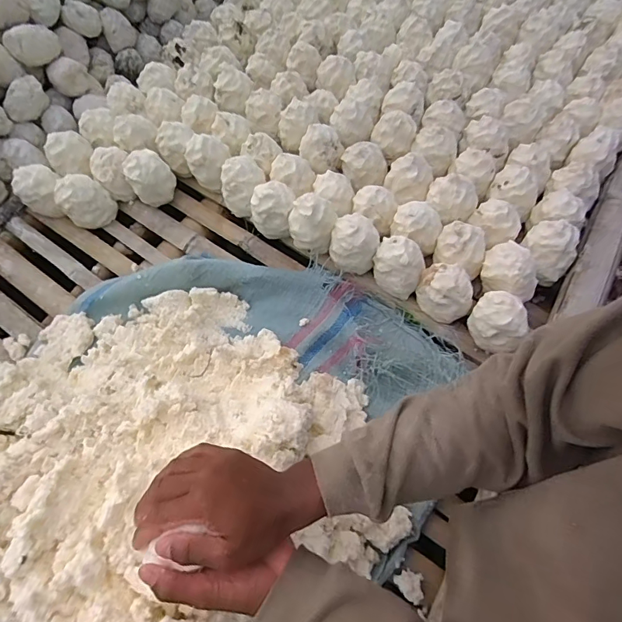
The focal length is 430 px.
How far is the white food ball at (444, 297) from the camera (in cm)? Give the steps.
Edges: (444, 263), (444, 324)
Actual size ≈ 10.3 cm
Size in the image = 324 − 263 = 61 px
Depth = focal length × actual size / size in the image = 430 × 10.3 / 61 = 72.6 cm
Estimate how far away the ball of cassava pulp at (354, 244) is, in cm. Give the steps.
Edges: (354, 213), (354, 274)
Actual size ≈ 10.8 cm
Size in the image = 274 − 213 = 61 px
Depth = focal length × actual size / size in the image = 430 × 10.8 / 61 = 76.1 cm
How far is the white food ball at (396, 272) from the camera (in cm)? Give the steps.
Edges: (398, 235), (398, 299)
Actual size ≈ 11.0 cm
Size in the image = 299 − 235 = 64 px
Depth = focal length × actual size / size in the image = 430 × 11.0 / 64 = 73.9 cm
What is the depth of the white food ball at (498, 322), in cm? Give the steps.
Edges: (466, 323), (528, 323)
Actual size ≈ 10.1 cm
Size in the image = 528 − 466 = 62 px
Depth = focal length × actual size / size in the image = 430 × 10.1 / 62 = 70.0 cm
